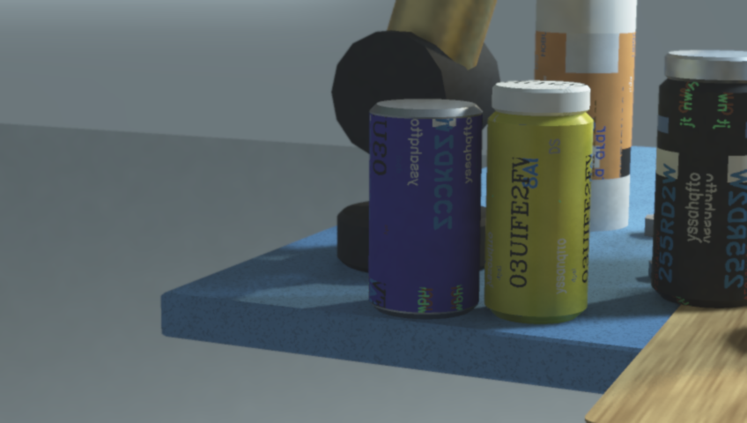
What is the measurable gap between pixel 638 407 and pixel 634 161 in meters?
0.822

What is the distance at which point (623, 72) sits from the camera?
1.088 metres

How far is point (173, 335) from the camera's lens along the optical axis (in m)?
0.899

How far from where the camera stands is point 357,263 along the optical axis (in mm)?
956

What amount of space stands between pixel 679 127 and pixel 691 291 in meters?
0.097

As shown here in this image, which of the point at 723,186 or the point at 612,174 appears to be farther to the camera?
the point at 612,174

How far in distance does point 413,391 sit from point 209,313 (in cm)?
183.7

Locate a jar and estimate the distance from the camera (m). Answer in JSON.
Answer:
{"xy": [701, 181], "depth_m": 0.843}

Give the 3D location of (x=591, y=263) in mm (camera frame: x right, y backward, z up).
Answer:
(149, -987, -36)

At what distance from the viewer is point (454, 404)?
8.600 ft

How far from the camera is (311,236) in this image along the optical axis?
1.076 meters

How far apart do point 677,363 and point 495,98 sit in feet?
0.603

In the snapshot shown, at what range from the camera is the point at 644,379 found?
0.716 m

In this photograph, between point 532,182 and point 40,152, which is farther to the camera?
point 40,152

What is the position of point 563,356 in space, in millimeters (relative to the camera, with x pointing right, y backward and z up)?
(105, -795, -80)

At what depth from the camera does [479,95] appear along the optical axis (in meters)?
0.961

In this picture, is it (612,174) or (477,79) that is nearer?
(477,79)

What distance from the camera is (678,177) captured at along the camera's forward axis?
0.851m
